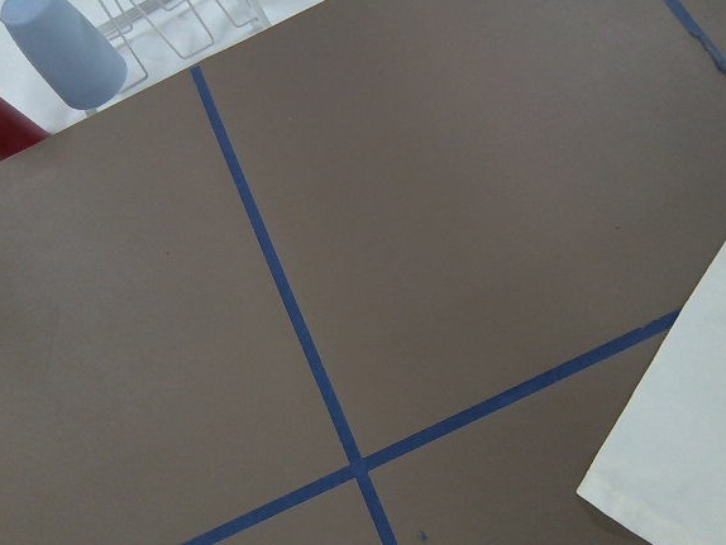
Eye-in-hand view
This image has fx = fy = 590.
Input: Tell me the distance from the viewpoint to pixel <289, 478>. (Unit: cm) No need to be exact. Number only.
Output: 44
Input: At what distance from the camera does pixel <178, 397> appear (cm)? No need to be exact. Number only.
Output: 48
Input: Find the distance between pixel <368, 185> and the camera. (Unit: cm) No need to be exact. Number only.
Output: 50
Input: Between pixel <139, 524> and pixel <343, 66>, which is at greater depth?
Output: pixel <343, 66>
